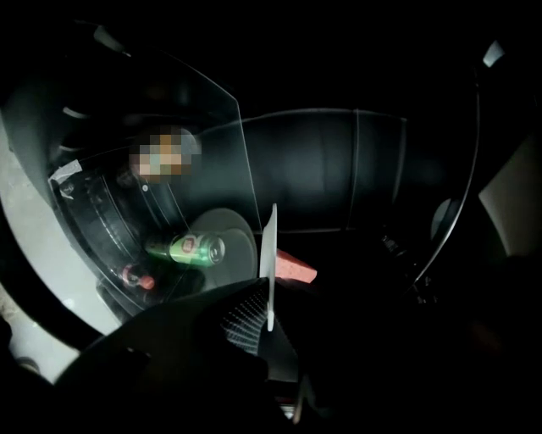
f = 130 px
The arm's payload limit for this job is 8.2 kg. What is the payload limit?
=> The payload limit is 8.2 kg.
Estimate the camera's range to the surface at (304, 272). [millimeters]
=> 149 mm.
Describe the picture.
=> A dim wide-angle view shows a green can lying on its side, a small red-capped object near it, and a reddish piece beside a pale upright strip at the gripper.
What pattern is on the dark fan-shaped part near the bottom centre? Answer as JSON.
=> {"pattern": "thin lines"}
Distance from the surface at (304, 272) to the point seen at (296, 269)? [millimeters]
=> 12 mm.
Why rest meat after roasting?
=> Resting lets the juices settle so the meat stays moist when cut.
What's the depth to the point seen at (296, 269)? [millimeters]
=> 148 mm.
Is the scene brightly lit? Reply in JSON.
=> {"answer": "no"}
